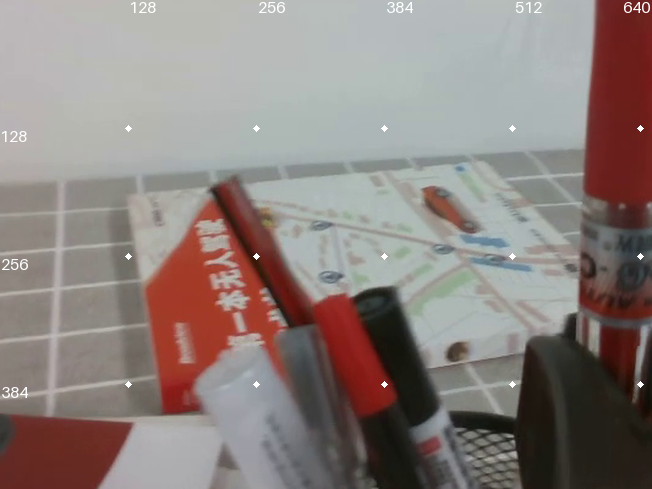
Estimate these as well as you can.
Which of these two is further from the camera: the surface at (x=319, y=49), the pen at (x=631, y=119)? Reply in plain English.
In this photo, of the surface at (x=319, y=49) and the pen at (x=631, y=119), the more distant one is the surface at (x=319, y=49).
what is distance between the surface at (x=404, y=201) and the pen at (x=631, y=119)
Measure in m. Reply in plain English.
The surface at (x=404, y=201) and the pen at (x=631, y=119) are 0.376 m apart.
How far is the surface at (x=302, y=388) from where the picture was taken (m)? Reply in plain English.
From the lens, the surface at (x=302, y=388) is about 0.156 m away.
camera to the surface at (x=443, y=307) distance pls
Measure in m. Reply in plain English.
The z-distance from the camera to the surface at (x=443, y=307) is 0.376 m.
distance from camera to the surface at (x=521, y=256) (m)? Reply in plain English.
From where the picture was taken, the surface at (x=521, y=256) is about 0.419 m away.
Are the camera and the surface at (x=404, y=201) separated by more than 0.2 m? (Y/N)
Y
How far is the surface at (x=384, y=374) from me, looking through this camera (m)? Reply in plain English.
Looking through the camera, the surface at (x=384, y=374) is about 0.161 m away.
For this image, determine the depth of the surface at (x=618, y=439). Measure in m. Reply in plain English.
Along the camera's viewing axis, the surface at (x=618, y=439) is 0.081 m out.
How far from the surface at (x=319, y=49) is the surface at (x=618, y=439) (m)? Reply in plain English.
The Euclidean distance from the surface at (x=618, y=439) to the surface at (x=319, y=49) measures 0.444 m.
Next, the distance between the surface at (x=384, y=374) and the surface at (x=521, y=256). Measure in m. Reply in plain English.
Straight-line distance, the surface at (x=384, y=374) to the surface at (x=521, y=256): 0.276 m.
